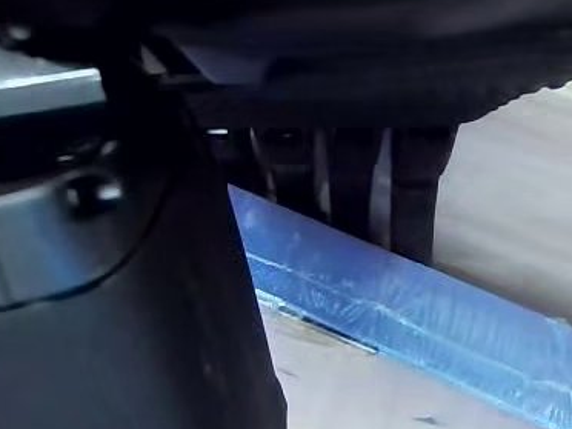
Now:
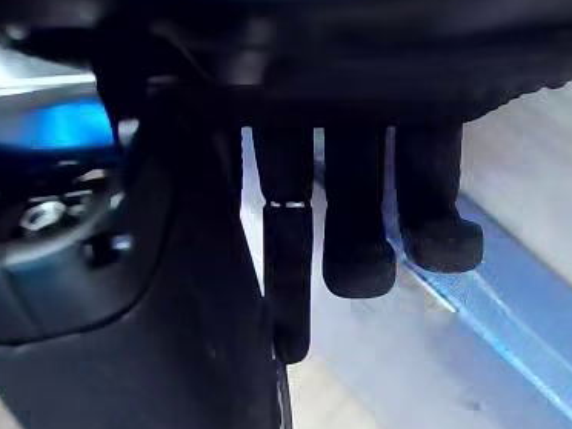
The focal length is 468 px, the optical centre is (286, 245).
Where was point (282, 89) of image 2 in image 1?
on the gripper
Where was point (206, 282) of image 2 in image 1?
on the gripper
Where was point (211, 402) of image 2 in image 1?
on the gripper
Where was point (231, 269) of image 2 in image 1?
on the gripper
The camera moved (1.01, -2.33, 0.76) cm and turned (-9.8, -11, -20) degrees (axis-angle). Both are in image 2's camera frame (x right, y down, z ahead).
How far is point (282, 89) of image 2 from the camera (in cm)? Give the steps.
Same point in image 1: it moves with the camera, so can't triangulate
Depth by eye ≈ 6.2 cm
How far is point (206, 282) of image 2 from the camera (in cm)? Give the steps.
Same point in image 1: it moves with the camera, so can't triangulate
Depth by eye ≈ 6.3 cm
